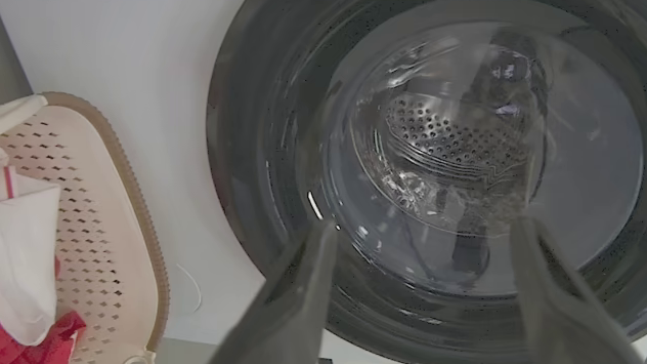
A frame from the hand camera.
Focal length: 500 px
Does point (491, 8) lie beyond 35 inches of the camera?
no
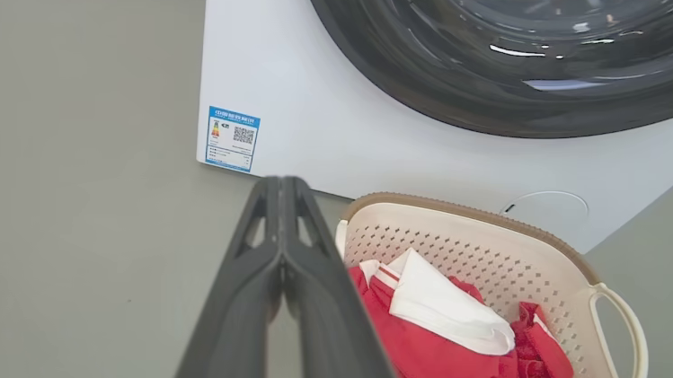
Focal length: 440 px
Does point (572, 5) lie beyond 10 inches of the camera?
yes
